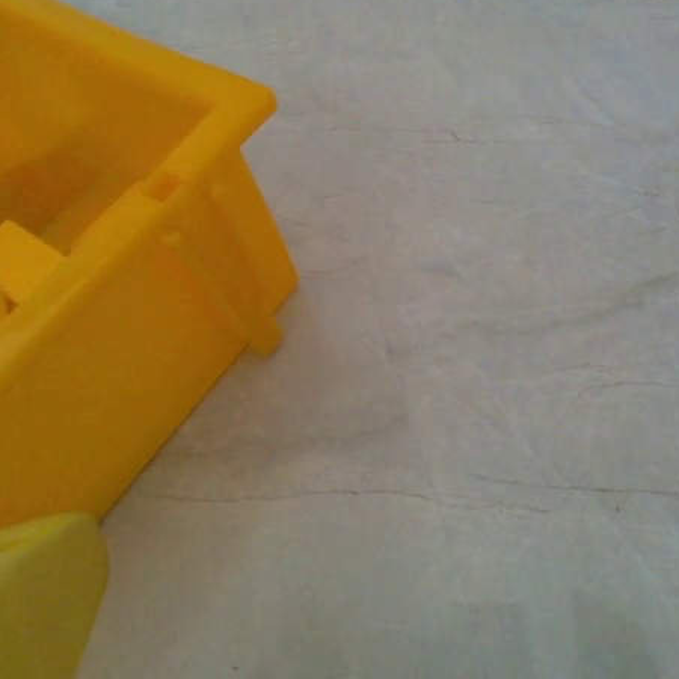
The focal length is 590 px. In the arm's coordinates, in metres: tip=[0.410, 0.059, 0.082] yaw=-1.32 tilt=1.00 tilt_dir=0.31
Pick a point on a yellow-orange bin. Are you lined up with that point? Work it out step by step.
Yellow-orange bin: pixel (95, 362)
Spot straight below the gripper: (421, 593)
Error right in the picture ≈ -0.067 m
Error up in the picture ≈ 0.040 m
Picture right, in the arm's axes = (cos(yaw), sin(yaw)) = (cos(-1.32), sin(-1.32)) = (0.248, -0.969)
Picture up, in the arm's axes = (-sin(yaw), cos(yaw)) = (0.969, 0.248)
Move = error right * picture right + error up * picture up = -0.067 * (0.248, -0.969) + 0.040 * (0.969, 0.248) = (0.022, 0.075) m
Target = tip + move = (0.410, 0.059) + (0.022, 0.075) = (0.432, 0.134) m
Distance to move = sqrt(0.022^2 + 0.075^2) = 0.078 m
Lined up (within 0.02 m)? 0.078 >= 0.02, so no
